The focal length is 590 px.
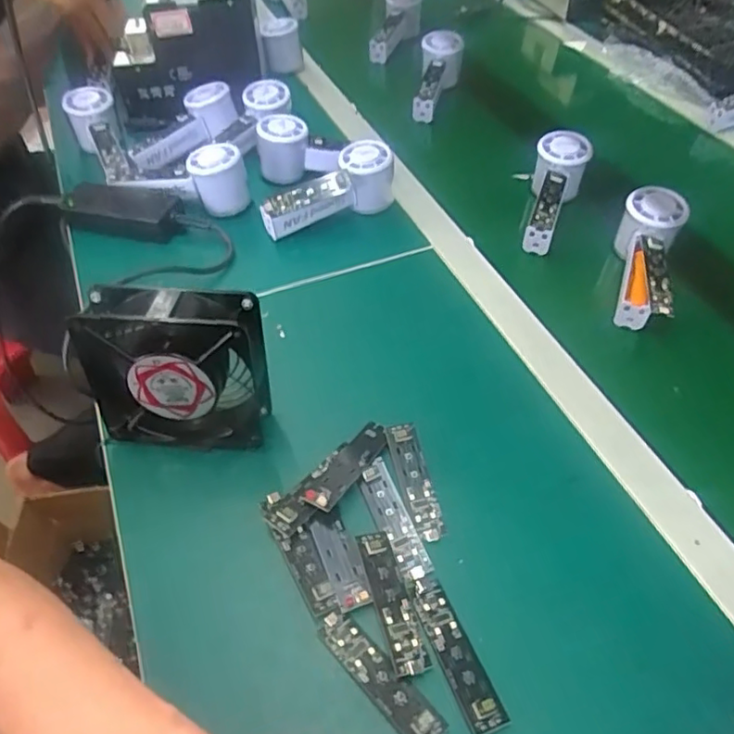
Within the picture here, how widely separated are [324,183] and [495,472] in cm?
34.1

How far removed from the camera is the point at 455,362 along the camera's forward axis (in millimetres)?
532

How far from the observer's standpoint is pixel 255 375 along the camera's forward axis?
421mm

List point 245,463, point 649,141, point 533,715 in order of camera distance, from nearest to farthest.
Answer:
point 533,715
point 245,463
point 649,141

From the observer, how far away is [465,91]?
1.165 meters

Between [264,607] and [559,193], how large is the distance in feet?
1.649

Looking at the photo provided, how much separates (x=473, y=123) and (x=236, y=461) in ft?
3.352

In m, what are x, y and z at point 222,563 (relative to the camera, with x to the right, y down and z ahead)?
(-0.098, 0.134, 0.404)

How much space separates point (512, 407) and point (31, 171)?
2.333 feet

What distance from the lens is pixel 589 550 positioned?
40.4cm

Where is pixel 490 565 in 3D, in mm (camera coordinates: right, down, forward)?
(83, 134, 400)

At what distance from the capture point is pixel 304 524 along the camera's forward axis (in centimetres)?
41.1

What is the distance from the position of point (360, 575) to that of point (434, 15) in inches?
40.70

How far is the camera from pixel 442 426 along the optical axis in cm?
48.3

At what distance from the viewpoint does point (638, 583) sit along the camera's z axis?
0.385 metres

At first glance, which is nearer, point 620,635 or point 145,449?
point 620,635

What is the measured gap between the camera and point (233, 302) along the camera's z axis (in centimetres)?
40.7

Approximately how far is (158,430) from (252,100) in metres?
0.464

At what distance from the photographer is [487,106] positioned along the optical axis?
1.194 metres

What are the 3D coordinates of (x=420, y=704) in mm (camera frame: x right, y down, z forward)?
(31, 194, 341)

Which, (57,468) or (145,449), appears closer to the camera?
(145,449)

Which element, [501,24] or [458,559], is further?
[501,24]

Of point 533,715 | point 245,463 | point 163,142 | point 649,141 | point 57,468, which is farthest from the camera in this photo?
point 57,468
